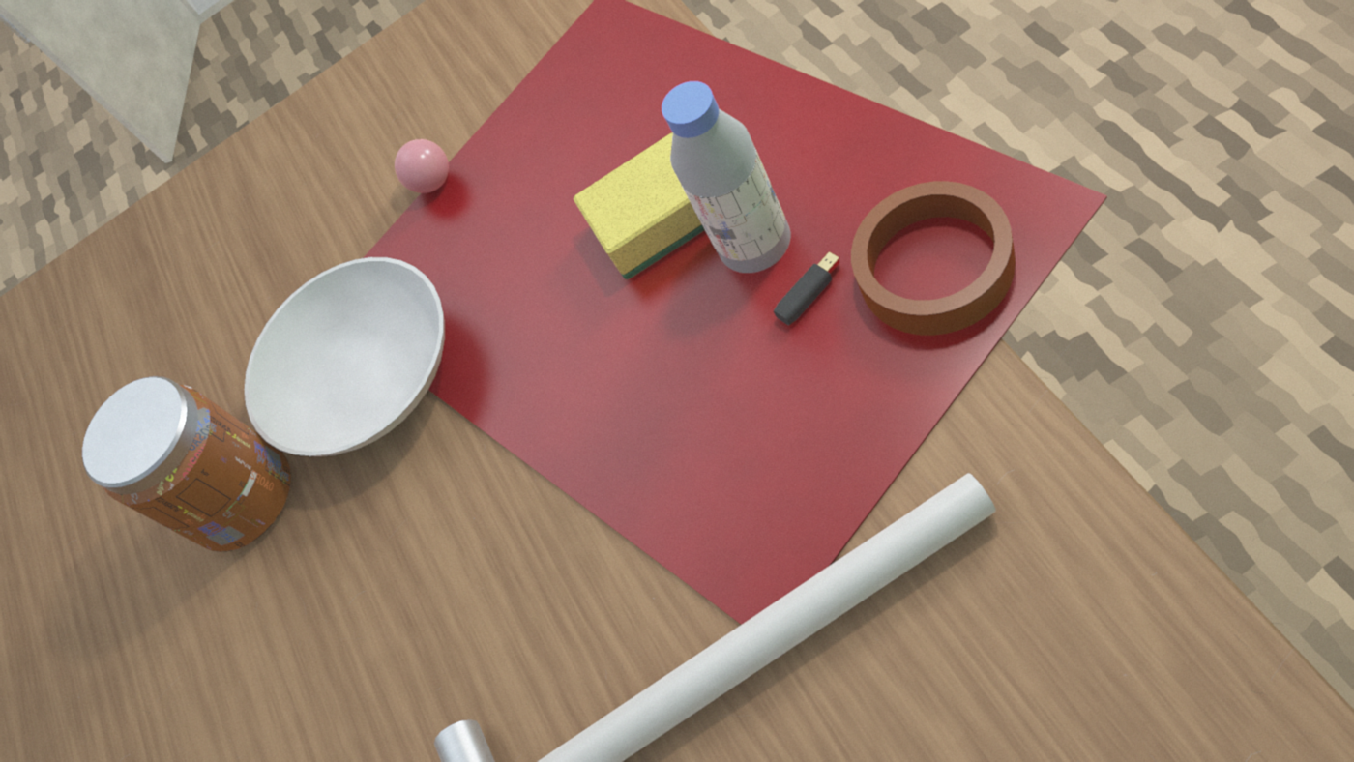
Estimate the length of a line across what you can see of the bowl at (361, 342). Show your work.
Real size: about 15.4 cm
Edge pixels: (265, 439), (426, 278)
Size in the image = sqrt((426 - 265)^2 + (439 - 278)^2) = 228 px
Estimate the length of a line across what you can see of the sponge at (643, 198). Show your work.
Real size: about 6.8 cm
Edge pixels: (622, 166), (675, 248)
Size in the image = sqrt((675 - 622)^2 + (248 - 166)^2) = 98 px
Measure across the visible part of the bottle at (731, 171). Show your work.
Real size: about 4.7 cm
Edge pixels: (686, 194), (758, 158)
Size in the image = sqrt((758 - 686)^2 + (194 - 158)^2) = 80 px
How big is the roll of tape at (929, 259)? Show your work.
Real size: about 9.4 cm
Edge pixels: (858, 283), (1011, 232)
Size in the image = sqrt((1011 - 858)^2 + (283 - 232)^2) = 161 px
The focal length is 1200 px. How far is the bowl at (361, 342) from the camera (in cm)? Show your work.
Distance from the camera = focal length * real size / size in the image = 1200 * 15.4 / 228 = 81.1 cm
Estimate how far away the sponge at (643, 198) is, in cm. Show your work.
Distance from the camera = focal length * real size / size in the image = 1200 * 6.8 / 98 = 83.3 cm
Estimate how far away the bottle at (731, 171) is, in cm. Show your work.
Distance from the camera = focal length * real size / size in the image = 1200 * 4.7 / 80 = 70.5 cm
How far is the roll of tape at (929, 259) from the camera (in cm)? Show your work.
Distance from the camera = focal length * real size / size in the image = 1200 * 9.4 / 161 = 70.1 cm
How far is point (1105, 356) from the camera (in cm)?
144.7
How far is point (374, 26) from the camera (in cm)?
222.1
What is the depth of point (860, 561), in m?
0.642
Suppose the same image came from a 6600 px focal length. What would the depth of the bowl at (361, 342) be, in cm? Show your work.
Distance from the camera = focal length * real size / size in the image = 6600 * 15.4 / 228 = 445.8 cm
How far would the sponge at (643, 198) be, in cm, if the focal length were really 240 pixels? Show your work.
Distance from the camera = focal length * real size / size in the image = 240 * 6.8 / 98 = 16.7 cm
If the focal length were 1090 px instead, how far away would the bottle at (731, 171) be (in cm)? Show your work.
Distance from the camera = focal length * real size / size in the image = 1090 * 4.7 / 80 = 64.0 cm
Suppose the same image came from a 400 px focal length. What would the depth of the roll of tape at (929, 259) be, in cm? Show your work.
Distance from the camera = focal length * real size / size in the image = 400 * 9.4 / 161 = 23.4 cm
